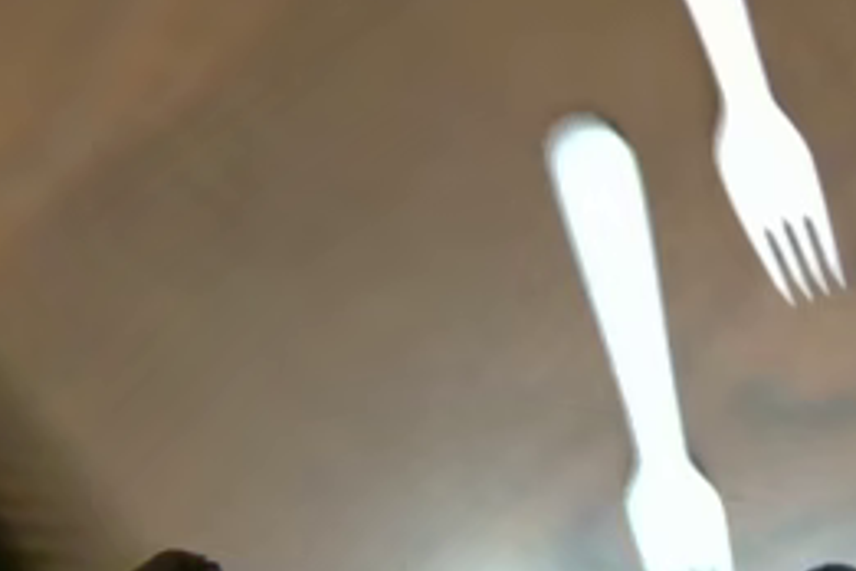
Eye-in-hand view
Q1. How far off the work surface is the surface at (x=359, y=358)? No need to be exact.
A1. about 0.00 m

